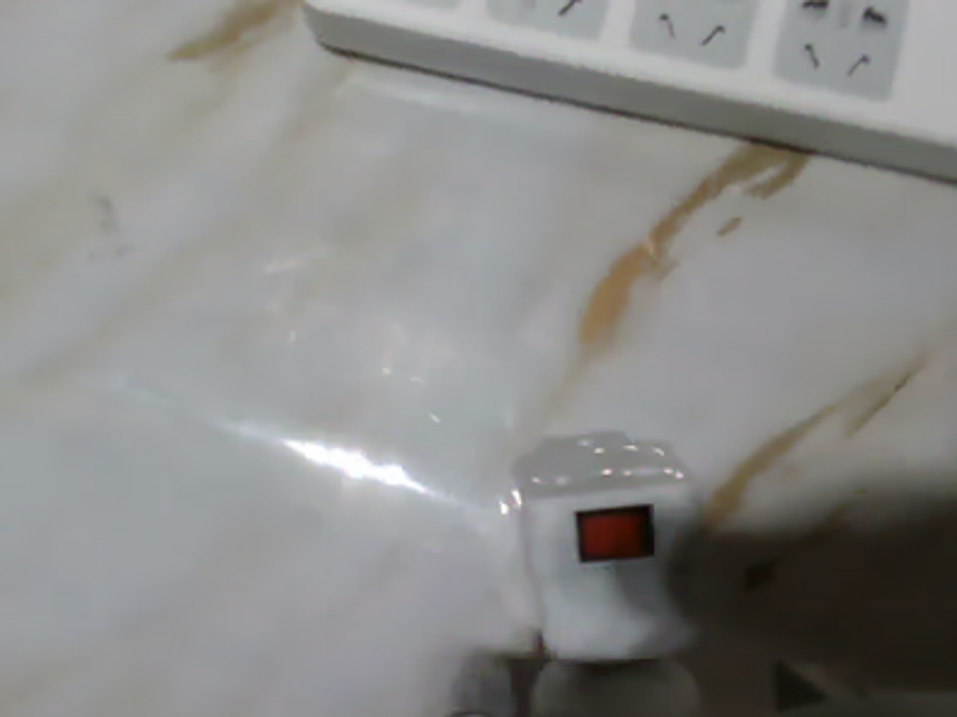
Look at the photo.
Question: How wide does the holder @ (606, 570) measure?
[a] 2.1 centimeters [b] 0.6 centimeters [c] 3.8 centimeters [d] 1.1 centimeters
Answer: [c] 3.8 centimeters

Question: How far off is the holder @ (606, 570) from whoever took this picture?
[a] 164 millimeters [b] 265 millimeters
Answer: [b] 265 millimeters

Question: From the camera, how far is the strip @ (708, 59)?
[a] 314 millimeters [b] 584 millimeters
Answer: [a] 314 millimeters

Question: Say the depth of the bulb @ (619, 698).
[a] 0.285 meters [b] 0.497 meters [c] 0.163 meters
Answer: [a] 0.285 meters

